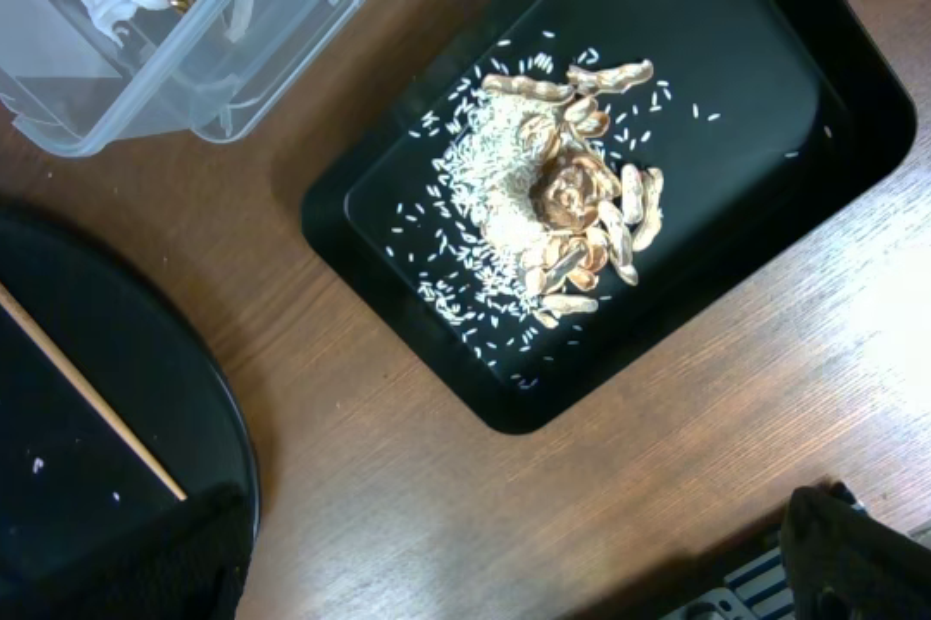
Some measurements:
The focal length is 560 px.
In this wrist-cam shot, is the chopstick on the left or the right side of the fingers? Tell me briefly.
Left for the chopstick.

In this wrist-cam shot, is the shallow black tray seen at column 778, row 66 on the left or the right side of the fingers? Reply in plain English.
Right for the shallow black tray seen at column 778, row 66.

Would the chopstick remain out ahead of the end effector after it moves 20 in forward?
nope

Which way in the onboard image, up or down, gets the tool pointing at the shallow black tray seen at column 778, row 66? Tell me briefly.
Looks like up.

